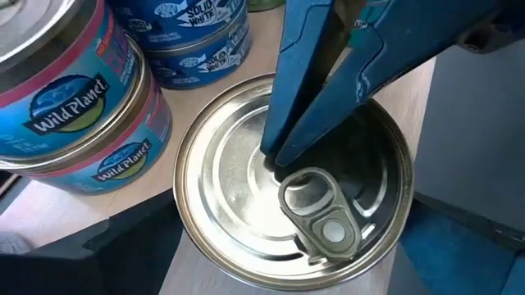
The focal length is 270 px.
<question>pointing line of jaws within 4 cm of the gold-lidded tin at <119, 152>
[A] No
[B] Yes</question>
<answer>[A] No</answer>
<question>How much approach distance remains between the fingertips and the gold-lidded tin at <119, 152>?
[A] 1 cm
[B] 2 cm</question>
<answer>[B] 2 cm</answer>
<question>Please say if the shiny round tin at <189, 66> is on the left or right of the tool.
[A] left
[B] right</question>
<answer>[A] left</answer>
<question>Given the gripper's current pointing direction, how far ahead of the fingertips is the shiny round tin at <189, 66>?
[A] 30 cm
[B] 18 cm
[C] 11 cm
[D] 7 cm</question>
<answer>[D] 7 cm</answer>
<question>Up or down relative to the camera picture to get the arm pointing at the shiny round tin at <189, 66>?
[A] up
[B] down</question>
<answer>[A] up</answer>
